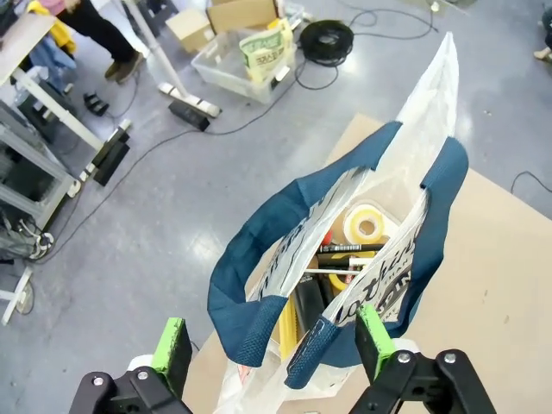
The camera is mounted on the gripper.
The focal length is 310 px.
Input: Checking: how far is the yellow roll at (363, 223) from my camera right now?
Output: Close to 40.6 centimeters.
Input: How wide is the yellow roll at (363, 223), so I know how far to open the claw?
Output: Best guess: 5.3 centimeters.
